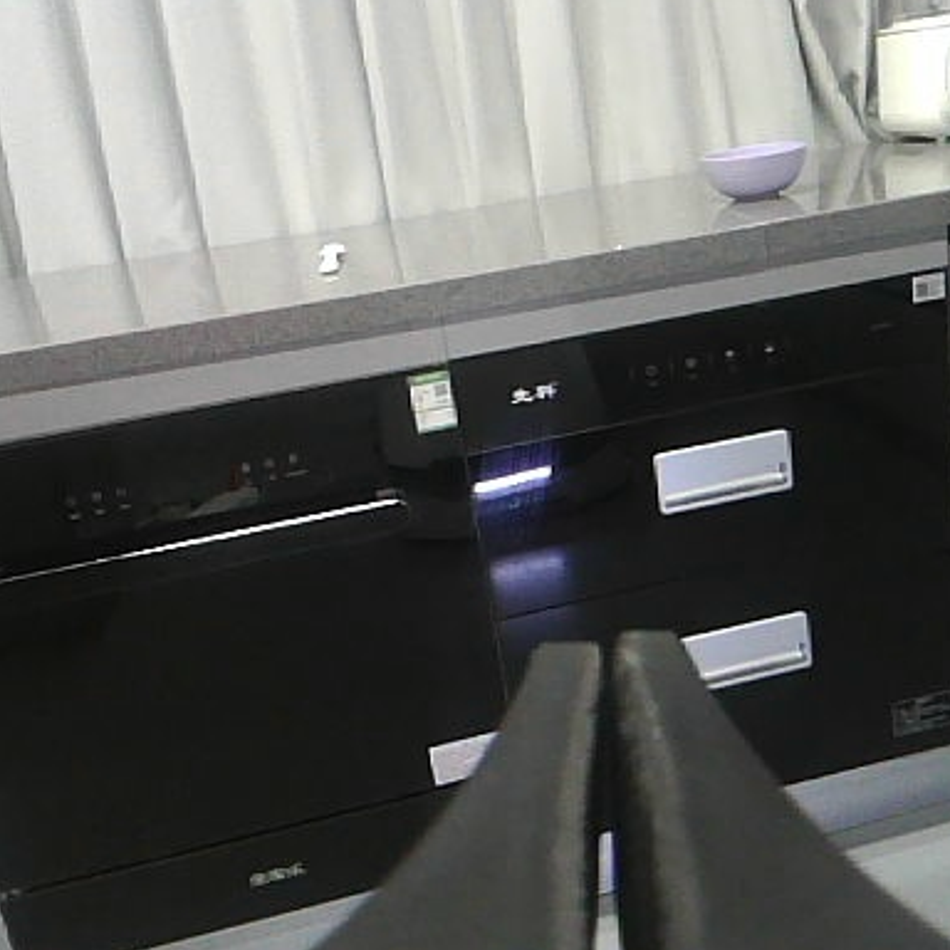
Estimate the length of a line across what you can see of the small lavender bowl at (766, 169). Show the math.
Actual span ~ 11.4 cm
Endpoints: (707, 176), (801, 166)
Apparent span = sqrt((801 - 707)**2 + (176 - 166)**2) = 95 px
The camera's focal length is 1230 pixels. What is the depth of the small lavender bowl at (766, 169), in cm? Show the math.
Distance = focal length * actual span / apparent span = 1230 * 11.4 / 95 = 147.6 cm
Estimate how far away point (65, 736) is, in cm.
133.3
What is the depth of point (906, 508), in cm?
149.9
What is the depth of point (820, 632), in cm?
152.0
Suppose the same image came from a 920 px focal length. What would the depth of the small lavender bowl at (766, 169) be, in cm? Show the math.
Distance = focal length * actual span / apparent span = 920 * 11.4 / 95 = 110.4 cm
